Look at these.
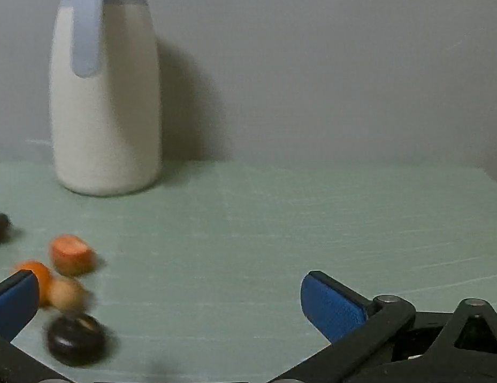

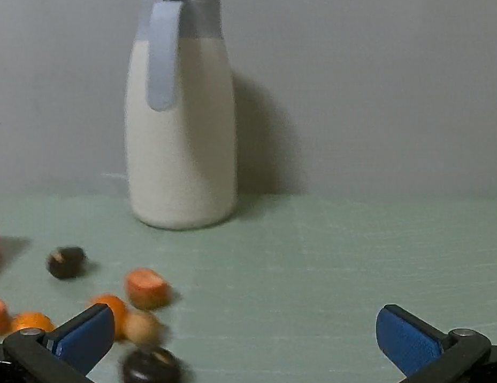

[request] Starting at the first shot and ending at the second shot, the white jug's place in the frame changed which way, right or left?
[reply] right
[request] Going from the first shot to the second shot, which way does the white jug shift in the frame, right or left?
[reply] right
